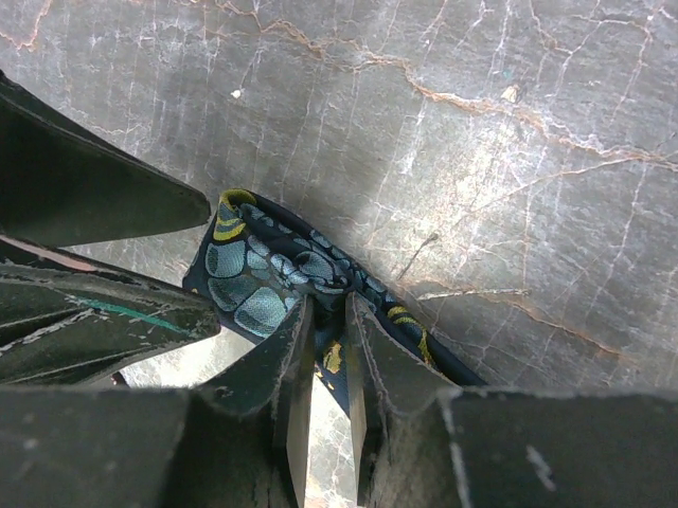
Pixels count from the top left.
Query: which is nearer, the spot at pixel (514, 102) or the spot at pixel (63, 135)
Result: The spot at pixel (514, 102).
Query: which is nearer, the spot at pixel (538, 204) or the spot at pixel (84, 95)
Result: The spot at pixel (538, 204).
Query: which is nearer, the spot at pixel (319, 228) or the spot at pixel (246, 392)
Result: The spot at pixel (246, 392).
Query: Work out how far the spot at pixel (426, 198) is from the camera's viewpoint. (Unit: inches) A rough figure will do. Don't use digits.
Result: Six inches.
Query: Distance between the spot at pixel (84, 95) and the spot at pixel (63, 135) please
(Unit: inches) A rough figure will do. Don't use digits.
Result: Four inches.
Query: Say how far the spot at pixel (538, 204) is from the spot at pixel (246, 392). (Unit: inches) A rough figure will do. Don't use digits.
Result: Four inches.
